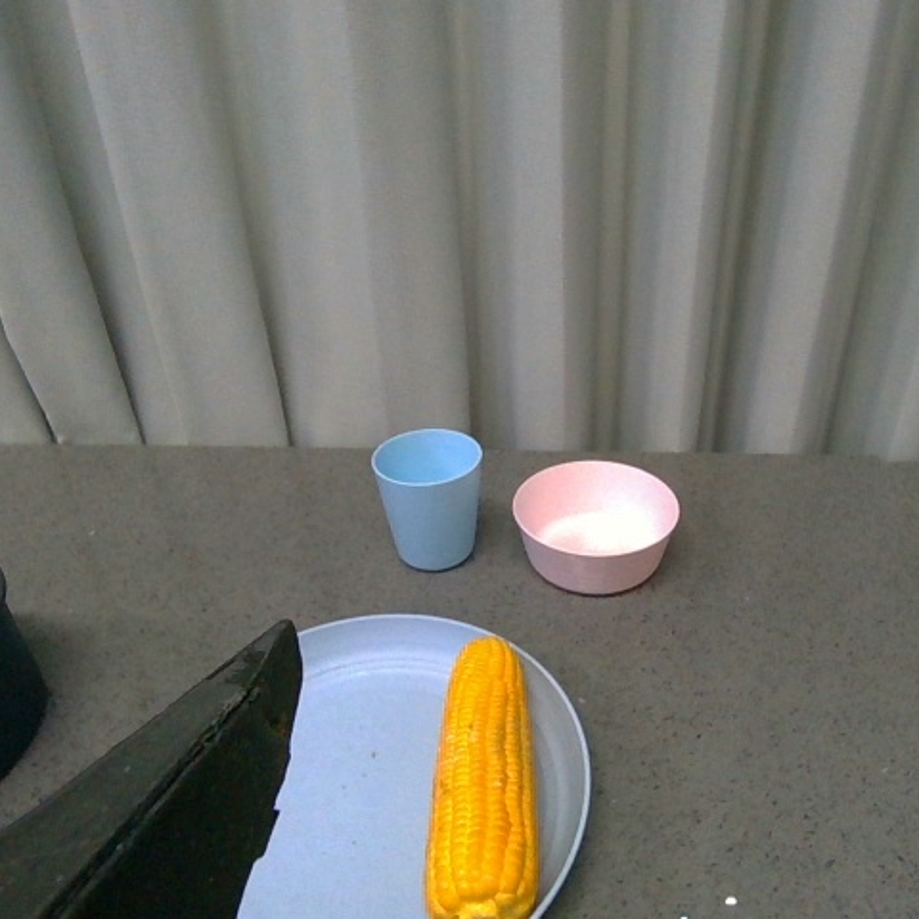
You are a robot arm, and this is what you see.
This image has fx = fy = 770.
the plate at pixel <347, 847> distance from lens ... 14.4 inches
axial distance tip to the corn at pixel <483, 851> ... 4.6 inches
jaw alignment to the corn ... left 1.2 inches and down 8.8 inches
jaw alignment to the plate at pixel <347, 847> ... left 3.9 inches and down 10.7 inches
